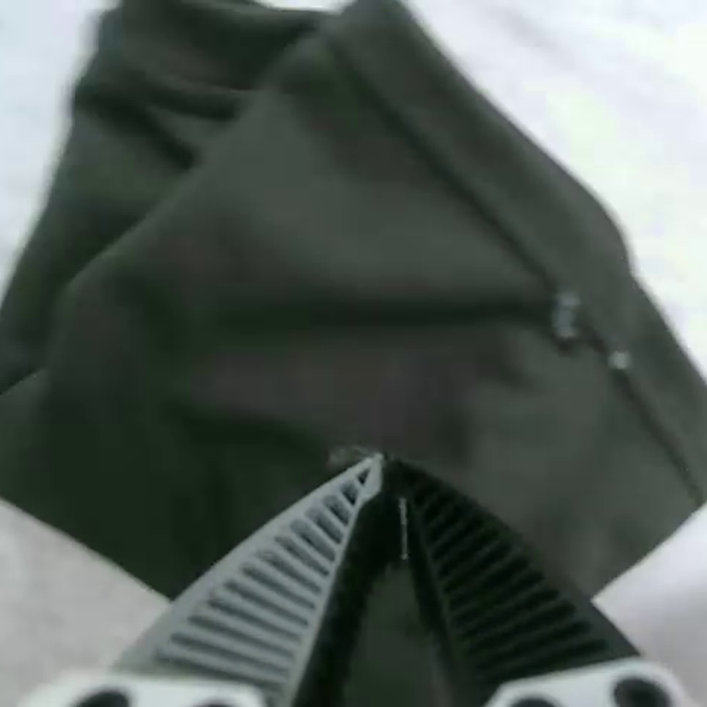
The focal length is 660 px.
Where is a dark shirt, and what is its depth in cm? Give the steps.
Position in the image: (324, 267)
Edge pixels: (5, 297), (647, 297)
Apparent size = 647 − 5 = 642 px
Real size ≈ 17.8 cm
Depth = focal length × real size / apparent size = 660 × 17.8 / 642 = 18.3 cm
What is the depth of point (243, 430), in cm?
18.3
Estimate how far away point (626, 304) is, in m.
0.179
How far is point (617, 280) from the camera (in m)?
0.177
